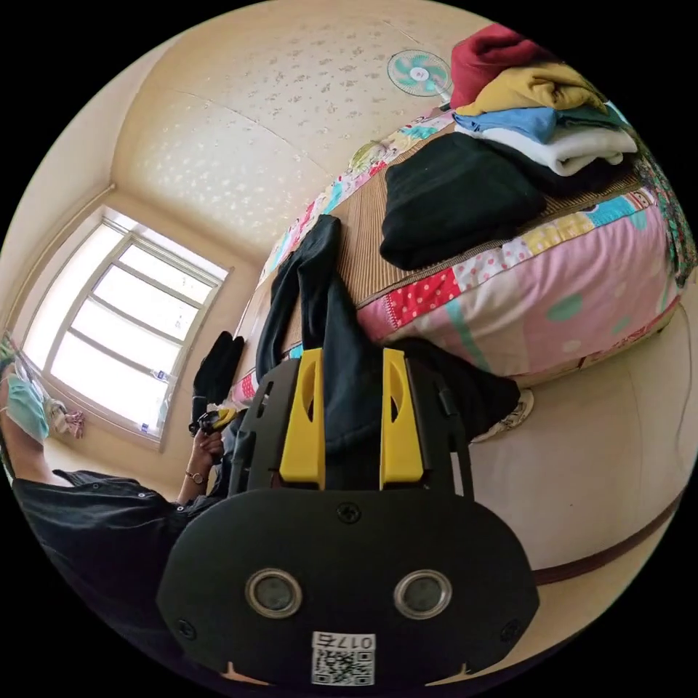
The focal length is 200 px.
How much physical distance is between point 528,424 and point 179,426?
2216mm

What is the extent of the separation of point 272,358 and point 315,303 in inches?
9.03

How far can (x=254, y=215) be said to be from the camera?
5.435ft

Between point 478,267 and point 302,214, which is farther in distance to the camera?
point 302,214

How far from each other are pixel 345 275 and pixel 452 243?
29.8 cm

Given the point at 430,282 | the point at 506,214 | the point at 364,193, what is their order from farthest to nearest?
the point at 364,193
the point at 430,282
the point at 506,214

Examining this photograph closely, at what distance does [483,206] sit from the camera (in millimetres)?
194

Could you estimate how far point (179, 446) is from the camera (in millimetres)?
1263

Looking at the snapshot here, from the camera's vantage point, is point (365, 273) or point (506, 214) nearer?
point (506, 214)

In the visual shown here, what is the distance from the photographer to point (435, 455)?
2.53 inches

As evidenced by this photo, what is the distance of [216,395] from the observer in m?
0.931

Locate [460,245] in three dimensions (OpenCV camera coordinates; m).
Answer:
(0.159, -0.160, 0.243)

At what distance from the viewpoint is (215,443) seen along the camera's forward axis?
0.556 metres

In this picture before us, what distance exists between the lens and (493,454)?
0.529 m

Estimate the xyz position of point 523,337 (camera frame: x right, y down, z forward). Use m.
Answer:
(0.294, -0.033, 0.272)

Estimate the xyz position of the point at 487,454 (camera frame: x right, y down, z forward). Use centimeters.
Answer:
(45.7, 32.0, 54.3)

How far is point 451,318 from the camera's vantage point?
0.270 m

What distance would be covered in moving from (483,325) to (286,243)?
167.0 centimetres

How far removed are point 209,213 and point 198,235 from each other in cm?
33.9

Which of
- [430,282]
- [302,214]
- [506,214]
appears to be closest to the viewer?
[506,214]

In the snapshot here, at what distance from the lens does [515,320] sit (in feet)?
0.785

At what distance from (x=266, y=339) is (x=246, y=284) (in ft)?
6.264

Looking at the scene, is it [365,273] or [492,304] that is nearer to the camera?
[492,304]
